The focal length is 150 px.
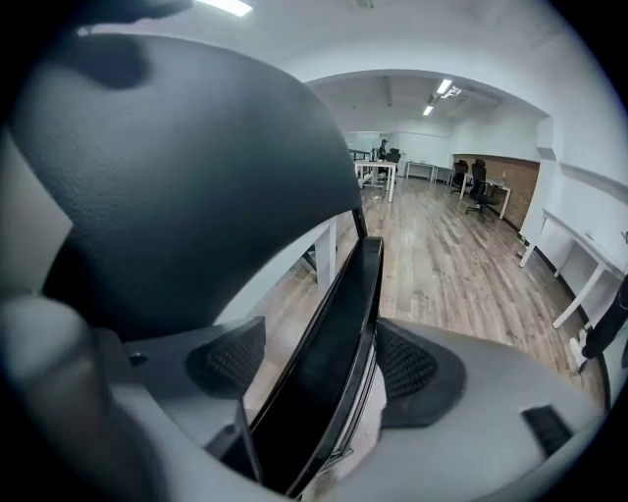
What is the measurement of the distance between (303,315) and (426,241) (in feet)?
5.15

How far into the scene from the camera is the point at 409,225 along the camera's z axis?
1835 millimetres

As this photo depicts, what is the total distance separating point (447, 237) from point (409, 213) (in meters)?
0.84

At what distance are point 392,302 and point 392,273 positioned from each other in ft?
1.01

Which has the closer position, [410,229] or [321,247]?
[321,247]

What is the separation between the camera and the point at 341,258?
1.36 meters

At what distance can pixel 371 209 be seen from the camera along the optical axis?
2.42m

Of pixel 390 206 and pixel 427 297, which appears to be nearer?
pixel 427 297

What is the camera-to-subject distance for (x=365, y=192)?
11.288ft

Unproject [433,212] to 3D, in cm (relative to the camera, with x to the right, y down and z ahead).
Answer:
(214.2, -65.2, 225.3)

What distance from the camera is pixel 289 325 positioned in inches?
34.43

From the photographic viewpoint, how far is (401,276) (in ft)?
3.62

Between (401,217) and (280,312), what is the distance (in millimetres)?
2155

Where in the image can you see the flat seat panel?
(346, 328)

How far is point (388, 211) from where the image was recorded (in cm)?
231.6

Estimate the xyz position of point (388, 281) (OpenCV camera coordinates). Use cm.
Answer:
(56.1, 26.5, 106.9)

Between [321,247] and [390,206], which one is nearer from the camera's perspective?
[321,247]

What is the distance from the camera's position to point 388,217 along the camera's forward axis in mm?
2115
